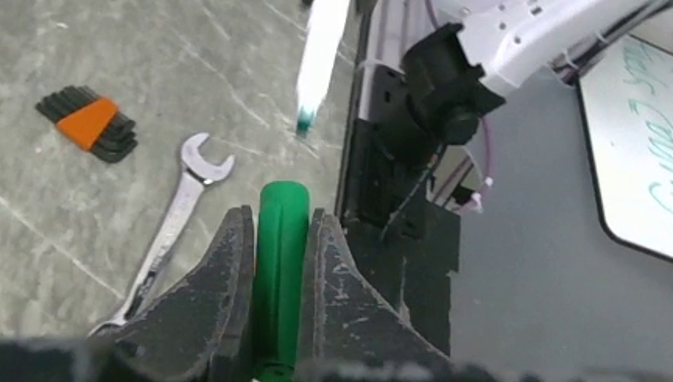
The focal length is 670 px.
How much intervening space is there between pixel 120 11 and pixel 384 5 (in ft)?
1.07

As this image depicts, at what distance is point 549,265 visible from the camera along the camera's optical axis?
0.71m

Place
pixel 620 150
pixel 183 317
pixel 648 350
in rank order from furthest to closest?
pixel 620 150, pixel 648 350, pixel 183 317

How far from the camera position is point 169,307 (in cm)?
9.0

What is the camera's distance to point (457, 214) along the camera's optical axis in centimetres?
68.7

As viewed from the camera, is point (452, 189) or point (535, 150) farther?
point (535, 150)

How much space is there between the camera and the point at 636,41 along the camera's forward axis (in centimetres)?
104.5

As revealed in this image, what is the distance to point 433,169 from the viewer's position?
643 millimetres

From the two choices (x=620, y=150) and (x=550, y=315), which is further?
(x=620, y=150)

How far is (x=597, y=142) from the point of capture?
2.814ft

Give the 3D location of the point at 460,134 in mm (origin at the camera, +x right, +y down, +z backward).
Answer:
(109, -50, -594)

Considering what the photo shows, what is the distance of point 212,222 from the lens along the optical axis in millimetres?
549

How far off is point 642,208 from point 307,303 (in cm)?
81.8

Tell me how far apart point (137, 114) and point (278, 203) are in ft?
1.53

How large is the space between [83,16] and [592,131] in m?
0.62

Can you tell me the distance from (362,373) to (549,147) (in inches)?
32.56

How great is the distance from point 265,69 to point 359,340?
601mm

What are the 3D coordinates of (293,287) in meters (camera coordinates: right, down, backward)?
(-0.006, 0.014, -0.098)

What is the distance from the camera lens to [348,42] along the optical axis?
29.04 inches

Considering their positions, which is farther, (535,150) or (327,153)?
(535,150)

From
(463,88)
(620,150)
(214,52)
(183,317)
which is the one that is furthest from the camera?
(620,150)

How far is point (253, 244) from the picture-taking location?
11.8cm

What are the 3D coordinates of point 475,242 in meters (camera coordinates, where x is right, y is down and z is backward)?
(0.138, 0.050, -0.679)
